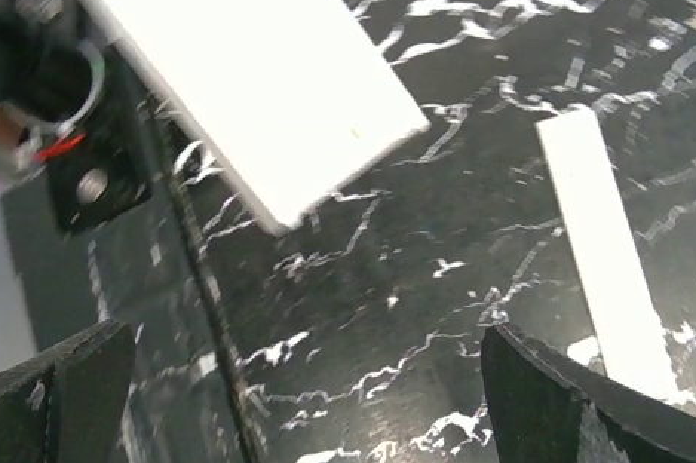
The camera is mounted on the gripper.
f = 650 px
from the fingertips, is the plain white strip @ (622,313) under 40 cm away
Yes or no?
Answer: Yes
